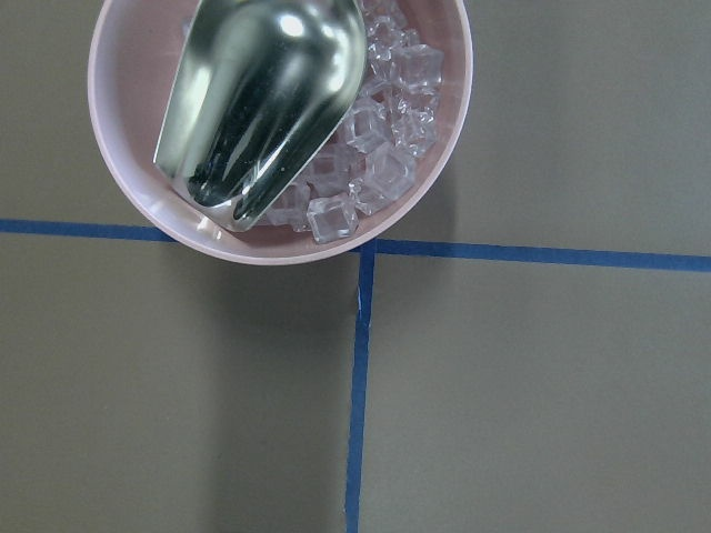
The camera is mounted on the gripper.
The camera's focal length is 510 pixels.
Query: Pixel (6, 158): more than 700 mm from the lens or not?
1: Yes
2: No
Result: 2
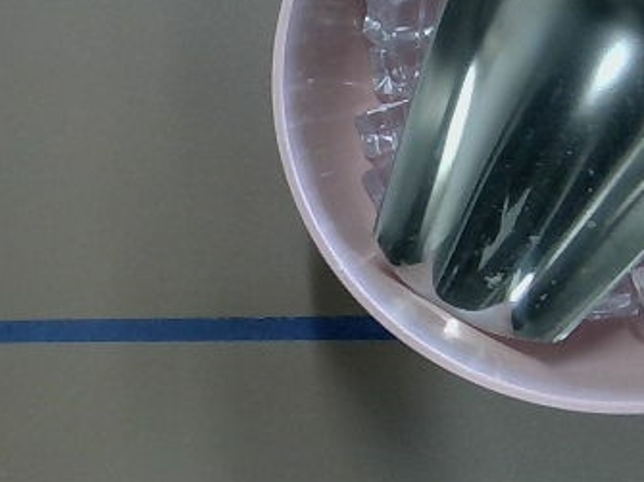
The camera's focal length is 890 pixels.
Query: Pixel (373, 196): more than 210 mm from the lens or not?
1: Yes
2: No
Result: 1
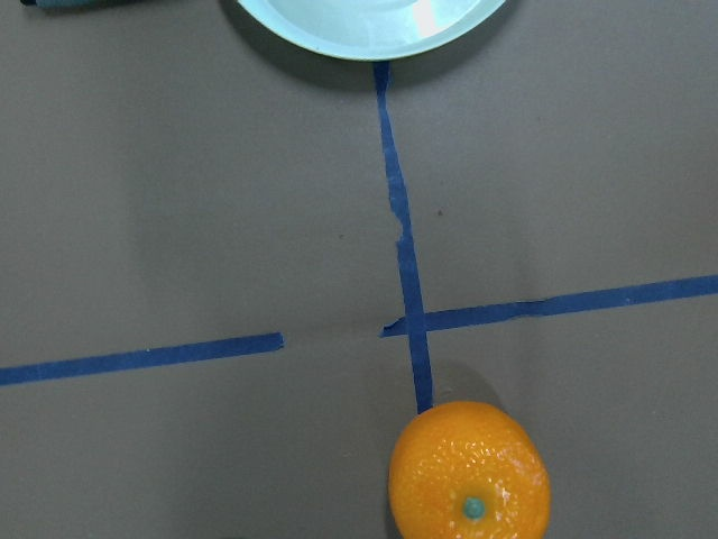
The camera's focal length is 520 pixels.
Query: Pixel (479, 234): more than 600 mm from the lens or not?
1: No
2: Yes
Result: 1
